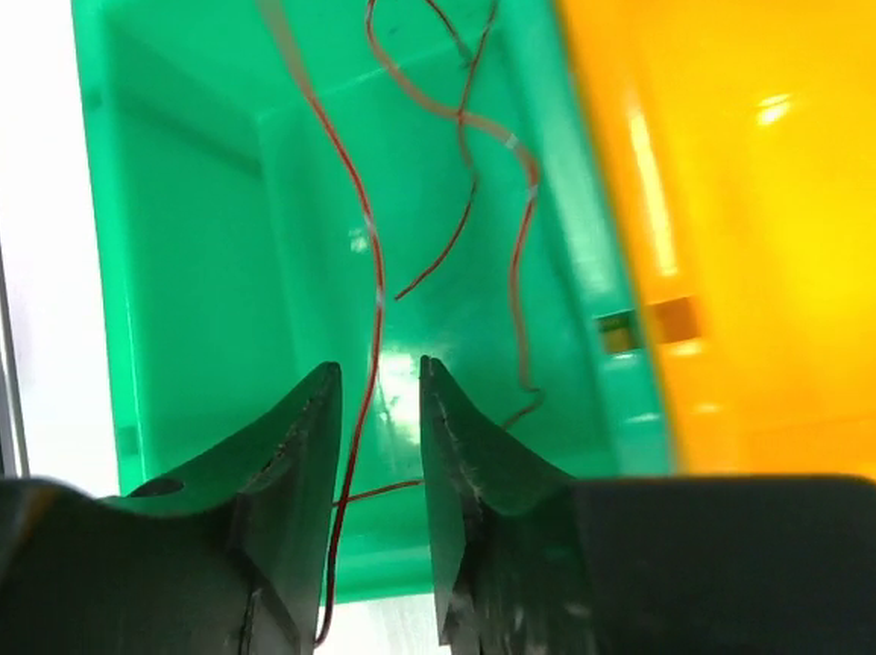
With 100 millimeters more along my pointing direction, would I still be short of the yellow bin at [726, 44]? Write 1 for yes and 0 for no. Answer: 0
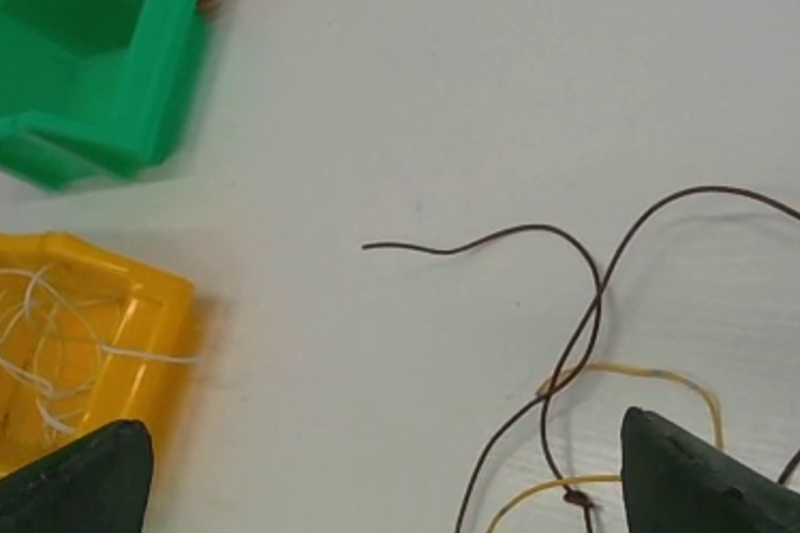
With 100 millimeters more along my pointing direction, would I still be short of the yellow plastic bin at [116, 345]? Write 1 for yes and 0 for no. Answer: 1
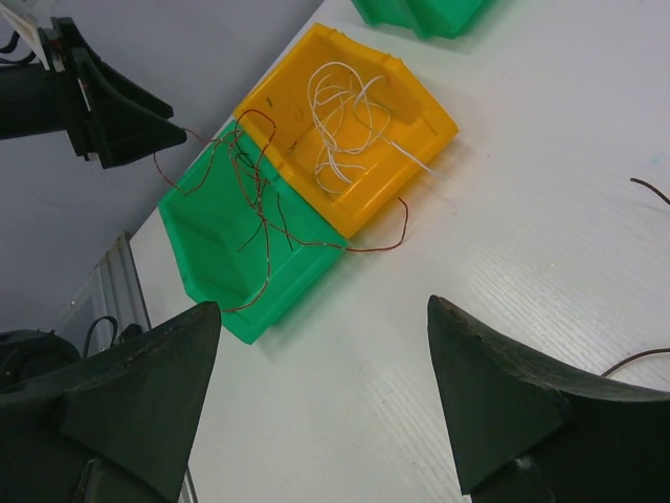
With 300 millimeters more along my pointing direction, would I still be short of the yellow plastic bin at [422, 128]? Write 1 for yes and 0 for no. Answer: 0
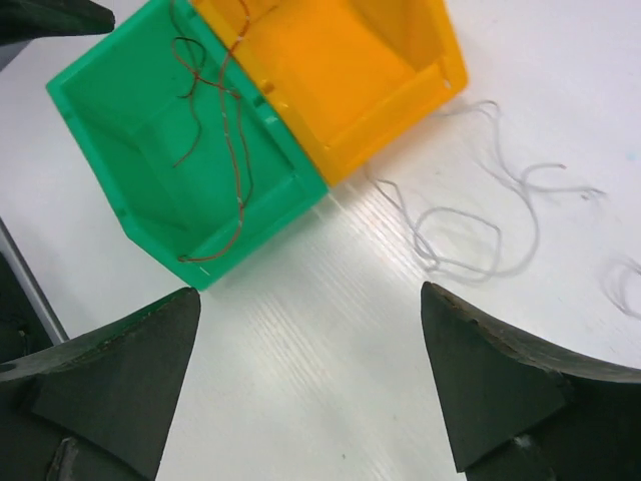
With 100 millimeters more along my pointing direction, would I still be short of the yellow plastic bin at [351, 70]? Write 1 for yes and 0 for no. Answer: 1
